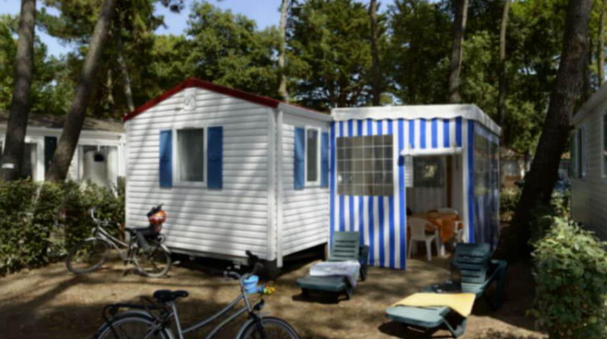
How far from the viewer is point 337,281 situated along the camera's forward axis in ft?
21.6

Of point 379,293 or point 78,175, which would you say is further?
point 78,175

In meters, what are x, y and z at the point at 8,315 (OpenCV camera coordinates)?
(-4.01, 2.00, 6.04)

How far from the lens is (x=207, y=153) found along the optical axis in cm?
850

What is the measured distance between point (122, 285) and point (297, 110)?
14.1ft

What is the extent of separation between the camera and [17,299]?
22.2 ft

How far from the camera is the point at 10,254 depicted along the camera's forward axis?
7952 mm

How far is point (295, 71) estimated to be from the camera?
81.4 ft

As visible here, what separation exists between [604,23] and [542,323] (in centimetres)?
2134

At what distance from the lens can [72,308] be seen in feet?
20.9

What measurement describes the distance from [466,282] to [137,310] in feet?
14.6

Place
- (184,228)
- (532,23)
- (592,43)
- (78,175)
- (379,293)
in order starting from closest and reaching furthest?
(379,293) → (184,228) → (78,175) → (532,23) → (592,43)

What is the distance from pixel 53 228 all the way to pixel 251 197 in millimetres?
3931

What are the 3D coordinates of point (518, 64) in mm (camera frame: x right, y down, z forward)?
(10642, -5222, 22942)

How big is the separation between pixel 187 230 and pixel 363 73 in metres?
23.4

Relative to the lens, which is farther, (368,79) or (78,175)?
(368,79)

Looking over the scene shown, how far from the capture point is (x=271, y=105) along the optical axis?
306 inches

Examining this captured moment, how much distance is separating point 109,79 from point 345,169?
66.4 feet

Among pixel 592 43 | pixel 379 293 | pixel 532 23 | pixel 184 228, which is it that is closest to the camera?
pixel 379 293

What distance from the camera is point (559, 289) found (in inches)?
129

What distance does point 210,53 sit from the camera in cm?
2491

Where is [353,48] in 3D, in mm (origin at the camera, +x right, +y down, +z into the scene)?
(3180, -7752, 29466)

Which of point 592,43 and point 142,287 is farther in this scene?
point 592,43
